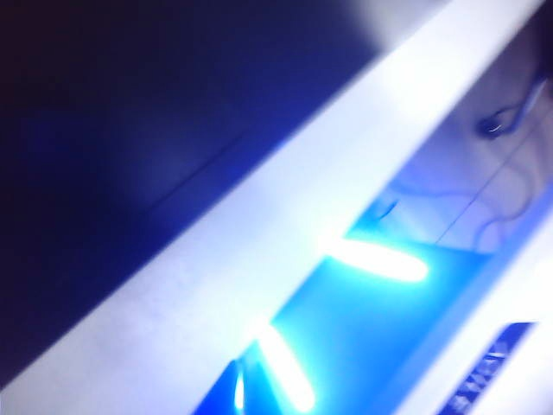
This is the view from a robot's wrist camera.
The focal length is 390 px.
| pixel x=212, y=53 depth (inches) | 4.9 |
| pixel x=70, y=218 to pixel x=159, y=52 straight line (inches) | 2.2 |
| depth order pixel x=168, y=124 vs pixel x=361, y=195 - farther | pixel x=361, y=195 |
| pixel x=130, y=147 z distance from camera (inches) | 4.7 |
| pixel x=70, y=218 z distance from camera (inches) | 4.5 |
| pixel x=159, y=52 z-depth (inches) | 4.6 |
